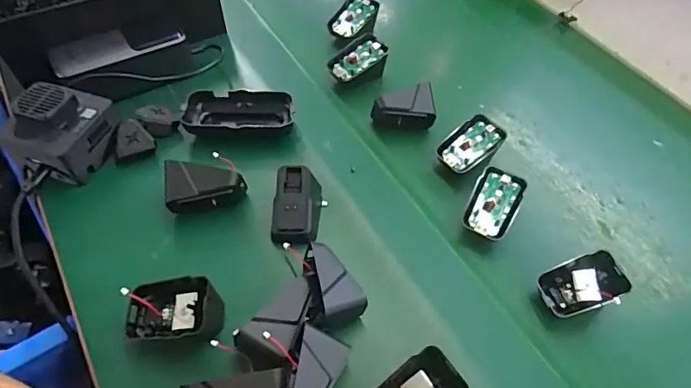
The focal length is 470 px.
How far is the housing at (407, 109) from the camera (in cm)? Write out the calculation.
Edge pixels: (371, 110), (436, 110)
True span: about 7.1 cm
Apparent span = 436 - 371 = 65 px
Depth = focal length * true span / apparent span = 470 * 7.1 / 65 = 51.3 cm
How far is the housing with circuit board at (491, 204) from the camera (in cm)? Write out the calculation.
Edge pixels: (507, 172), (480, 237)
True span: about 6.7 cm
Apparent span = sqrt((507 - 480)^2 + (237 - 172)^2) = 70 px
Depth = focal length * true span / apparent span = 470 * 6.7 / 70 = 45.0 cm
